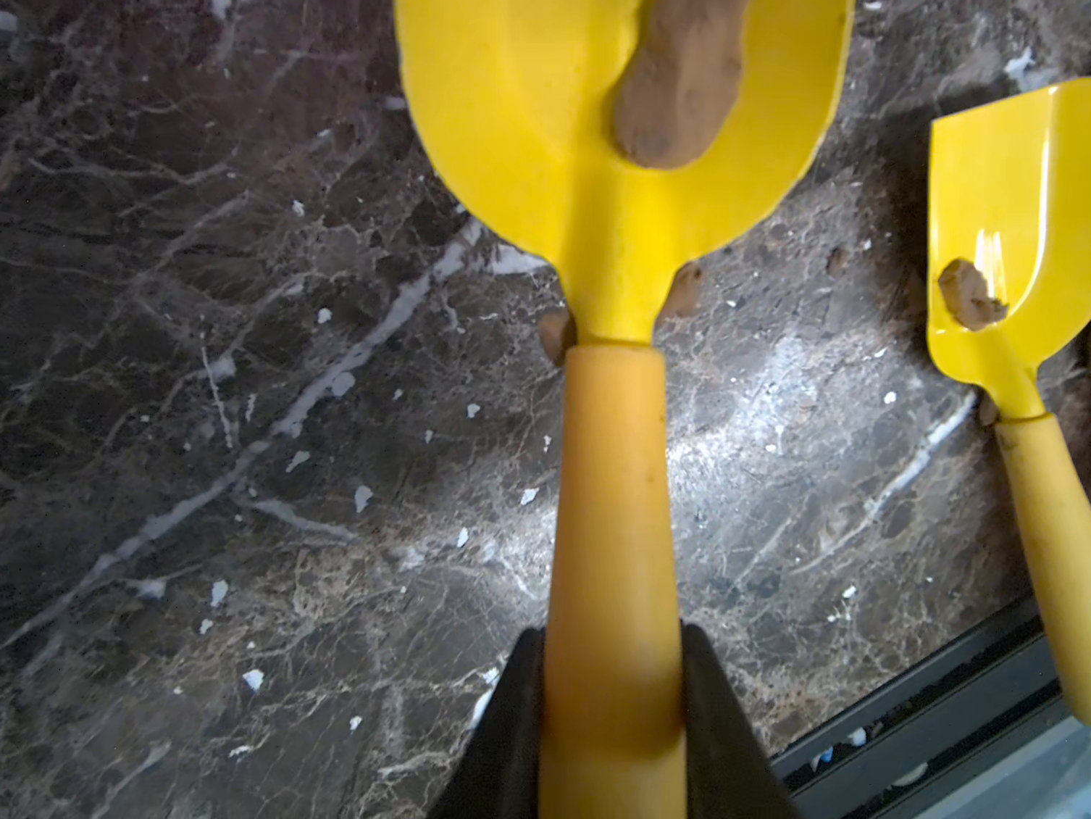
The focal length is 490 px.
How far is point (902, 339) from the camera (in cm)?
17.8
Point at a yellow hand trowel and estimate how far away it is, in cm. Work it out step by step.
Position in the image: (1026, 156)
Endpoints: (1018, 96), (1059, 676)
Apparent span = sqrt((1059 - 1018)^2 + (676 - 96)^2) = 581 px
Actual span ≈ 18.9 cm
Distance = focal length * actual span / apparent span = 490 * 18.9 / 581 = 15.9 cm
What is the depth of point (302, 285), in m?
0.15
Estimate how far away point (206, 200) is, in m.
0.15
